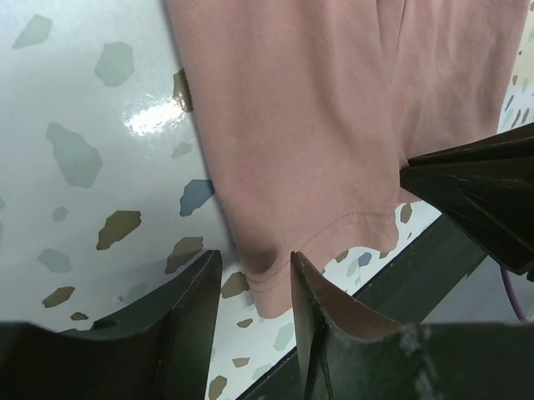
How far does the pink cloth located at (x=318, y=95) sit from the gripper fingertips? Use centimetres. 8 cm.
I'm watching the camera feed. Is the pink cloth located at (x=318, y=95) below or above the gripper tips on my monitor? Above.
